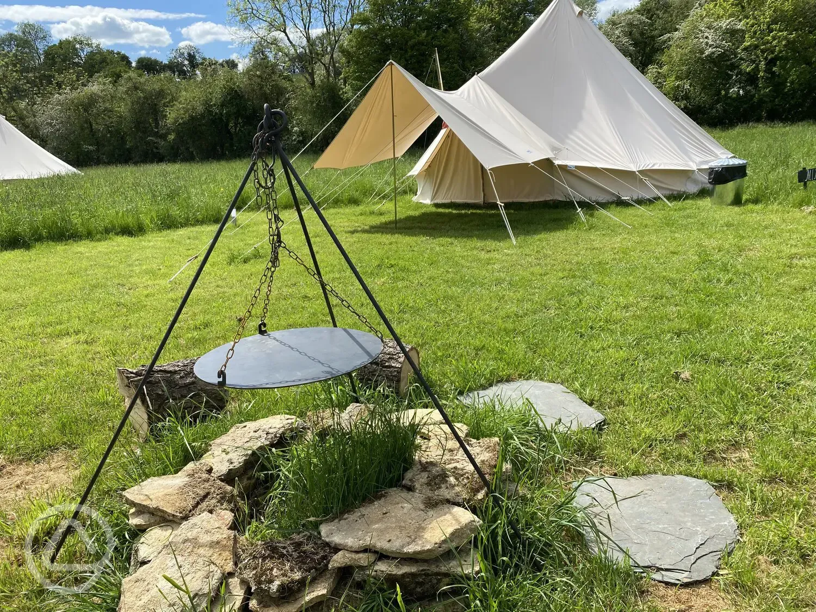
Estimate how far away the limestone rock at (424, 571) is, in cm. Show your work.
Endpoints: (354, 578), (479, 560)
True span ~ 38.8 cm
Apparent span = sqrt((479 - 354)**2 + (578 - 560)**2) = 126 px
Focal length ~ 530 px
Distance from the camera = focal length * true span / apparent span = 530 * 38.8 / 126 = 163.2 cm
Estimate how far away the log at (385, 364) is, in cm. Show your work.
Endpoints: (357, 371), (408, 389)
True span ~ 27.6 cm
Apparent span = sqrt((408 - 357)**2 + (389 - 371)**2) = 54 px
Distance from the camera = focal length * true span / apparent span = 530 * 27.6 / 54 = 270.9 cm
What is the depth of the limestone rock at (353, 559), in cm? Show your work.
Endpoints: (329, 560), (378, 556)
True span ~ 14.8 cm
Apparent span = sqrt((378 - 329)**2 + (560 - 556)**2) = 49 px
Distance from the camera = focal length * true span / apparent span = 530 * 14.8 / 49 = 160.1 cm
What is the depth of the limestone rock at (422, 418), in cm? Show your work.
Endpoints: (399, 417), (442, 417)
True span ~ 19.0 cm
Apparent span = 442 - 399 = 43 px
Distance from the camera = focal length * true span / apparent span = 530 * 19.0 / 43 = 234.2 cm
